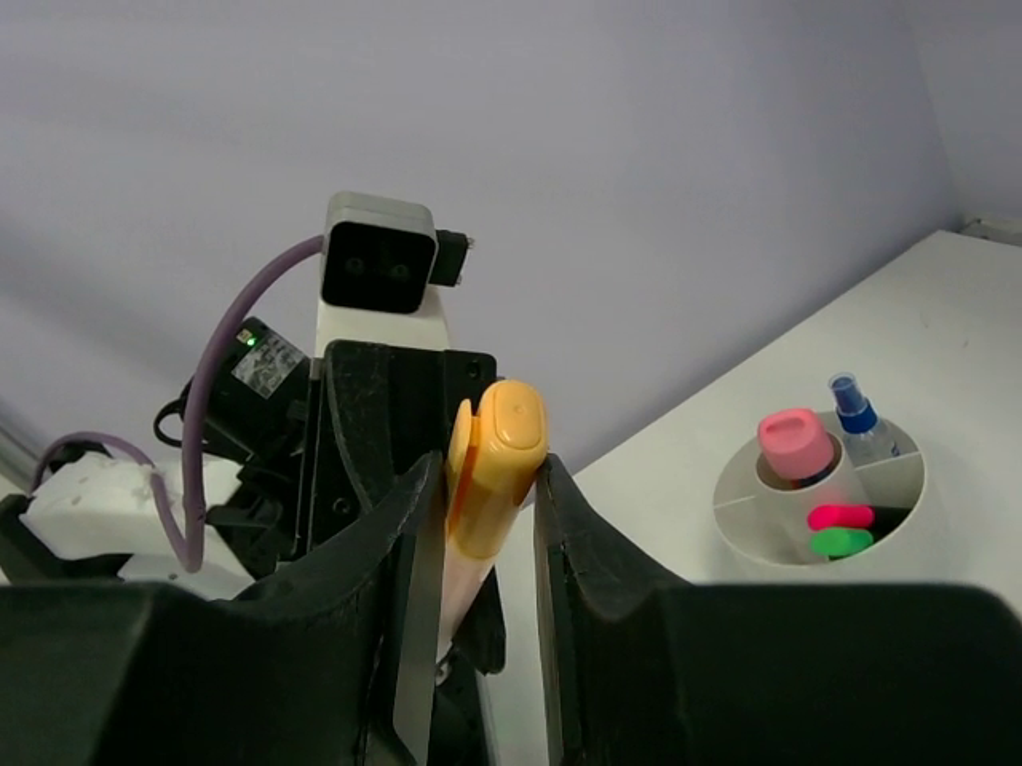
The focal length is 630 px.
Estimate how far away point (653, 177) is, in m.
0.673
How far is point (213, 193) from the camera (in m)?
0.601
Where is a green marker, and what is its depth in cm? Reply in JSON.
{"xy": [835, 543], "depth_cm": 38.8}
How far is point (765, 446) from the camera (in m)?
0.421
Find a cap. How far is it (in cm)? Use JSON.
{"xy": [796, 446], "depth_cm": 40.6}
